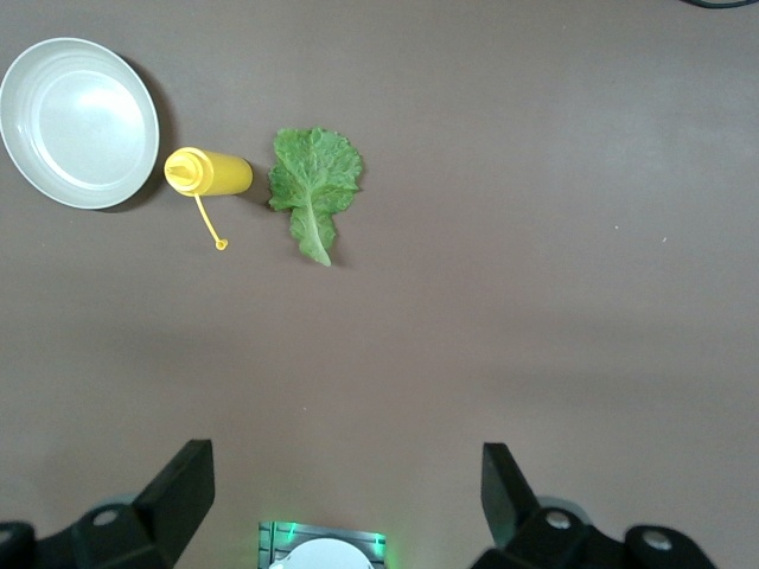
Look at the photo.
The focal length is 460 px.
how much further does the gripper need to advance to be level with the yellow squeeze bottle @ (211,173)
approx. 0.316 meters
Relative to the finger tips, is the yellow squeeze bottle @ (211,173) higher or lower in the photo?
higher
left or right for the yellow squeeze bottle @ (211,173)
left
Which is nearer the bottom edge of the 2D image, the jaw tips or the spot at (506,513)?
the spot at (506,513)
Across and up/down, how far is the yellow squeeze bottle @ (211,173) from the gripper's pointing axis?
0.158 meters to the left; 0.138 meters up
